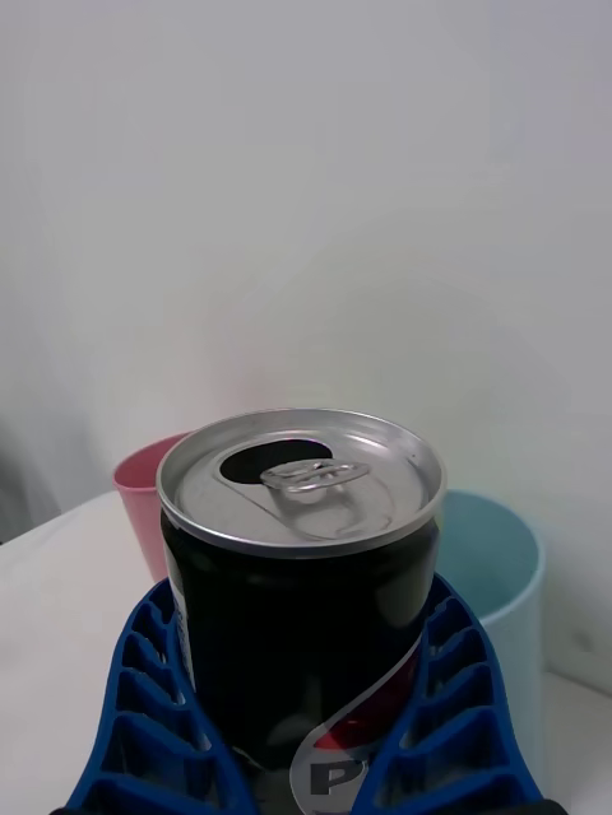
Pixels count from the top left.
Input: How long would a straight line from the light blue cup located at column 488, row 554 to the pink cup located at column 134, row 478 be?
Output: Roughly 42.0 cm in a straight line.
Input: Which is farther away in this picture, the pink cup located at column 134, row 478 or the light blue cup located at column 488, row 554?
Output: The pink cup sits farther back.
